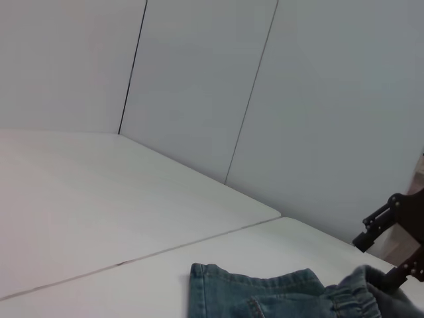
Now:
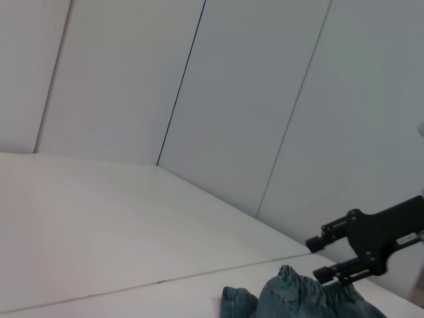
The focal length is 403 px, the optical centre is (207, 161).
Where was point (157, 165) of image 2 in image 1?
[118, 133]
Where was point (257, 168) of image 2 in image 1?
[224, 132]
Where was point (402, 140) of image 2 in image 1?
[372, 94]
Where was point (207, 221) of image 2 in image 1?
[173, 191]
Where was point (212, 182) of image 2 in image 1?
[178, 149]
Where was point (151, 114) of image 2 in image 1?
[107, 79]
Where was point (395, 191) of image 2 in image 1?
[365, 148]
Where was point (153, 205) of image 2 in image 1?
[114, 177]
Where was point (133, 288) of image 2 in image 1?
[90, 274]
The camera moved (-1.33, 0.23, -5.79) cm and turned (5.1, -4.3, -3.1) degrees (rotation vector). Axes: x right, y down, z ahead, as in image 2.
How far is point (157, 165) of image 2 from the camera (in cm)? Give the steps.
In image 1: (118, 133)
Lens distortion: small
Without the rotation = (118, 133) rotated by (-5.1, 4.3, 3.1) degrees = (150, 165)
Parallax in x = 150 - 157 = -7 px, too small to triangulate
Depth by eye: about 130.6 cm
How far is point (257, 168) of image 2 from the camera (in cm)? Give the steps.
In image 1: (224, 132)
Lens distortion: small
Without the rotation = (224, 132) rotated by (-5.1, 4.3, 3.1) degrees = (255, 170)
Parallax in x = 255 - 257 = -2 px, too small to triangulate
Depth by eye: about 107.4 cm
